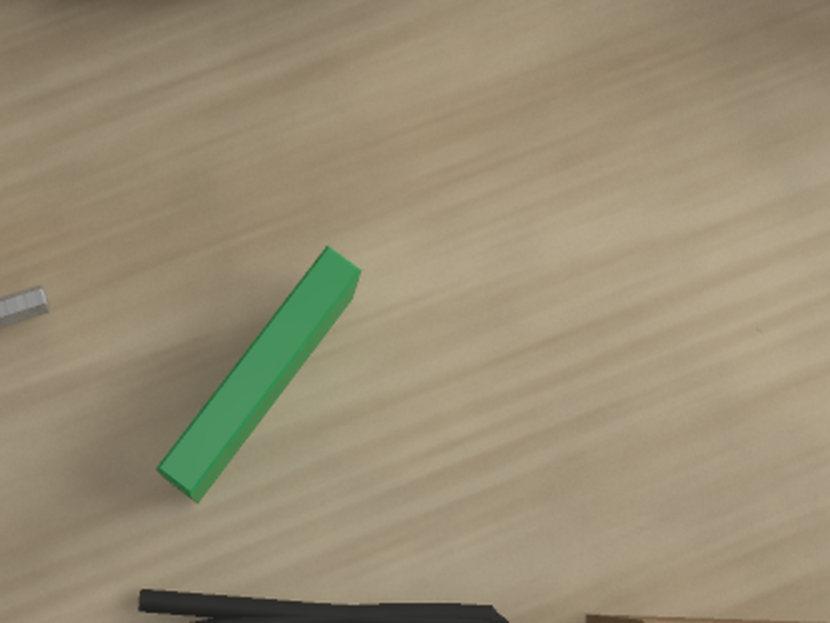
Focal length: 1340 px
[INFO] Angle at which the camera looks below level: 77 degrees
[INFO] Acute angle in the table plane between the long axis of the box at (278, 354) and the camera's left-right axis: 54 degrees
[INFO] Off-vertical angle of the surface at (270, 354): 90 degrees
